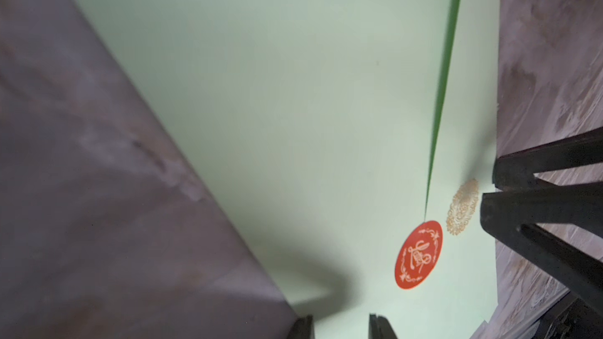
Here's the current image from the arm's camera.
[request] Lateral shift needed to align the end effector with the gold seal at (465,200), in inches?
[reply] 2 in right
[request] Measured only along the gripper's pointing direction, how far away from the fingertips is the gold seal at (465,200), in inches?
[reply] 2 in
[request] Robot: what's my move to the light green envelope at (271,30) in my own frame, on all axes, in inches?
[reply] 1 in left, 3 in up and 0 in forward
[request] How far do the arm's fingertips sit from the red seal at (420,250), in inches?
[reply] 2 in
